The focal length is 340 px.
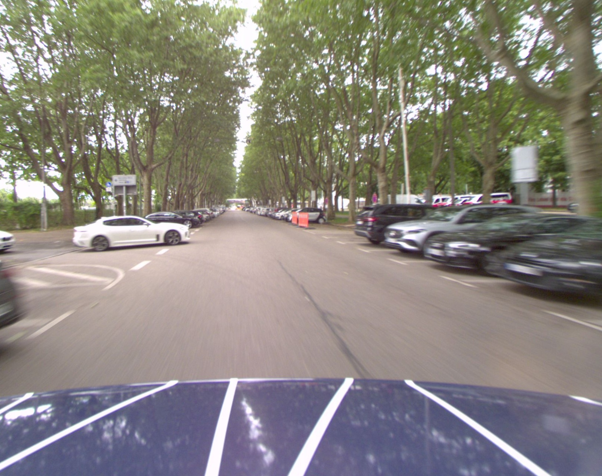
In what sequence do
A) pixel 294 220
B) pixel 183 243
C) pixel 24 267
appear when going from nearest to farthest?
pixel 24 267 → pixel 183 243 → pixel 294 220

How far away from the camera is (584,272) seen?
6092mm

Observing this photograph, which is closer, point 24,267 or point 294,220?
point 24,267

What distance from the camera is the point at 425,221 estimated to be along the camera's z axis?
1228cm

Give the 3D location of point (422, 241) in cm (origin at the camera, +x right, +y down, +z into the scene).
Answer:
(327, 3, 1057)

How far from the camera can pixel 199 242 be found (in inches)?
619

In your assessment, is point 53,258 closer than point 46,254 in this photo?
Yes

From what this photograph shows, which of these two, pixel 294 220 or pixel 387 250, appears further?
pixel 294 220

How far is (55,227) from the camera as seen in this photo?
2471 cm

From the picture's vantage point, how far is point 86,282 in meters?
7.45

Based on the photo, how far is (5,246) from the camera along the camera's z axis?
11766 millimetres

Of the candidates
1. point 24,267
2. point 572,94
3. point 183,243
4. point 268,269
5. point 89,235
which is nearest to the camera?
point 268,269

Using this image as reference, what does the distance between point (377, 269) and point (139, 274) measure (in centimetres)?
617

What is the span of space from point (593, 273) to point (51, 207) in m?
32.3

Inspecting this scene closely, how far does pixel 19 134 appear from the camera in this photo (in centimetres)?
2409

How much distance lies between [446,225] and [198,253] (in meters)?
8.02

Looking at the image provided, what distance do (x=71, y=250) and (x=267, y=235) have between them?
9786 millimetres

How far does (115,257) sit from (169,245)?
2.49m

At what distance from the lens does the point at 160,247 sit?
1440 centimetres

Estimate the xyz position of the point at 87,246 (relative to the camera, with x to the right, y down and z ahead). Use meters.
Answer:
(-8.58, 0.38, 12.35)

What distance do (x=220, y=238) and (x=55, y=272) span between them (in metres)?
9.48

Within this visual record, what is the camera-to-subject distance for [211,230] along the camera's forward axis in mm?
23611

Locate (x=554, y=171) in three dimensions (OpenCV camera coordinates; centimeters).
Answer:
(2833, -792, 4548)
